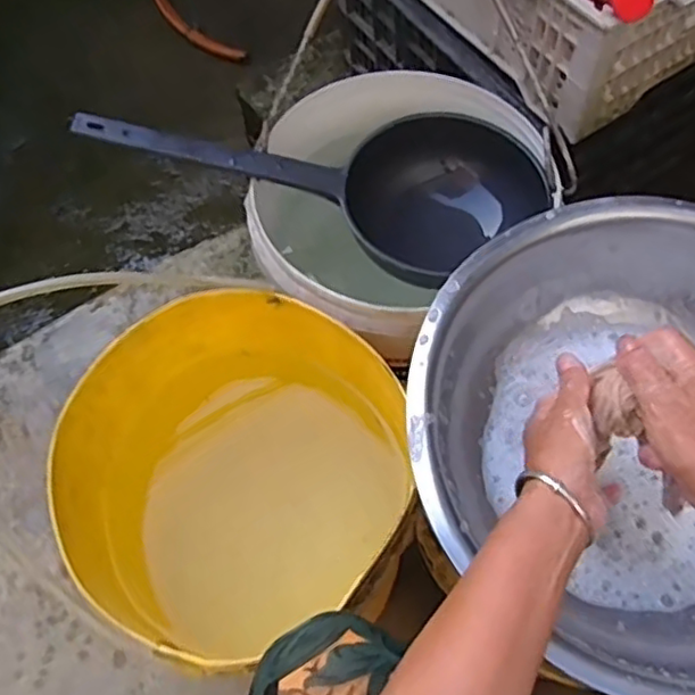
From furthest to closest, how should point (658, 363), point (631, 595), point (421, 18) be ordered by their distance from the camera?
point (421, 18) → point (631, 595) → point (658, 363)

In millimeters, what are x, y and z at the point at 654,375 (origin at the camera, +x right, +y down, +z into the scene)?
(194, 17, 442)

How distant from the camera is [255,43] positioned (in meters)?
1.535

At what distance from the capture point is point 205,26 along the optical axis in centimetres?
155.1

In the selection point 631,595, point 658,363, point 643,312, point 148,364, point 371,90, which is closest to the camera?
point 658,363

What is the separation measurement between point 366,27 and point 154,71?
2.364 feet

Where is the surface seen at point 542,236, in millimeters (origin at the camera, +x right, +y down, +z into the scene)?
(153, -88, 551)

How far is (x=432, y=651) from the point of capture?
1.245ft

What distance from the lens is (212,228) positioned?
4.573 feet

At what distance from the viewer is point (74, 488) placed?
60.9 cm

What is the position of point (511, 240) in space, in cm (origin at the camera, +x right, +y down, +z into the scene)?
(12.8, -8.4, 54.6)

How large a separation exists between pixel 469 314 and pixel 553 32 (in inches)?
14.52

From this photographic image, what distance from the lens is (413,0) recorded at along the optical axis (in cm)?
90.8

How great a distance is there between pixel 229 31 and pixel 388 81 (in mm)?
925

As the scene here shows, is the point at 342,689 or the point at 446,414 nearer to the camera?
the point at 342,689

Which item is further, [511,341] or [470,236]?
[470,236]

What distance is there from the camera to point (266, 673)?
41.9cm

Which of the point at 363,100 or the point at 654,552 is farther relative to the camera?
the point at 363,100

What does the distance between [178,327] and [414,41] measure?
0.553m

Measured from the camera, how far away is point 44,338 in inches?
41.90

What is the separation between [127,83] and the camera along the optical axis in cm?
161.0

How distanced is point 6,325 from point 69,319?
322mm

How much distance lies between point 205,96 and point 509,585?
4.544 feet
